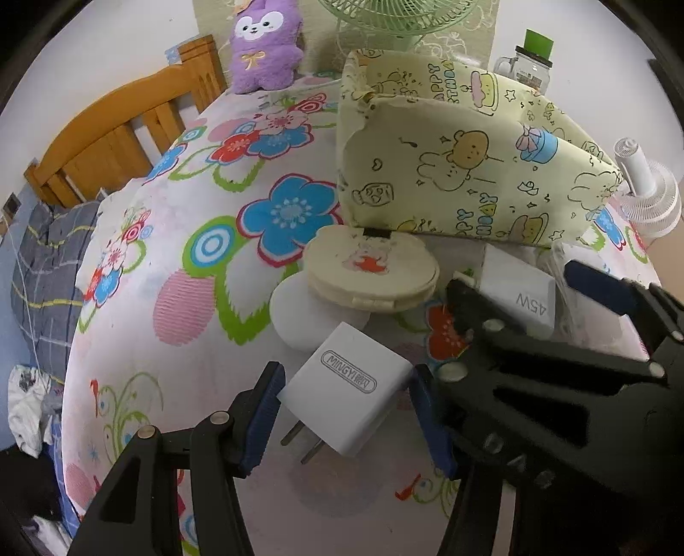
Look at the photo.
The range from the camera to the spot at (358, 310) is 5.2 inches.
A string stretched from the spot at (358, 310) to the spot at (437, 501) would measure 4.5 inches.
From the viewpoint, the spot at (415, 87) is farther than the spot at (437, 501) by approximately 3.1 inches.
